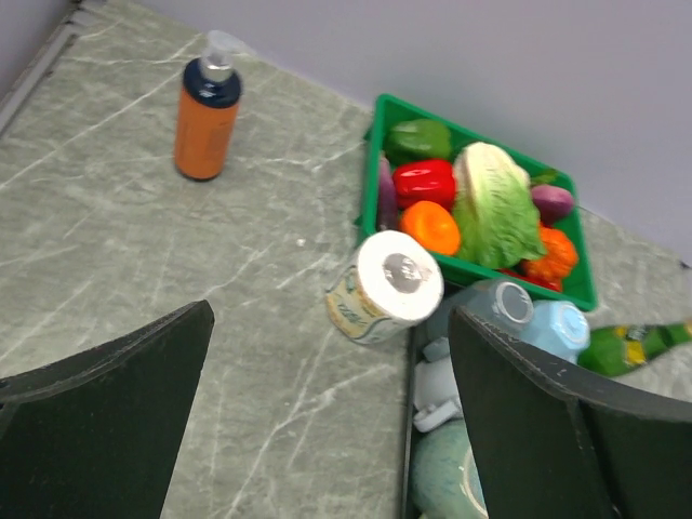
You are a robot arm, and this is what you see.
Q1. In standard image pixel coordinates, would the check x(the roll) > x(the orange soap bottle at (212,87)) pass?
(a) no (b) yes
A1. (b) yes

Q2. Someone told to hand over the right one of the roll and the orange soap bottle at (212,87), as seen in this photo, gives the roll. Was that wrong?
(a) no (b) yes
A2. (a) no

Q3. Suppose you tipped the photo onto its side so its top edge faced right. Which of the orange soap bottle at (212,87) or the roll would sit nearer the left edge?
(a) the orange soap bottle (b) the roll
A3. (b) the roll

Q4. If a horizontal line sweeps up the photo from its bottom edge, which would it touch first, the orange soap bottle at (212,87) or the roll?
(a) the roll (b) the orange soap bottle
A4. (a) the roll

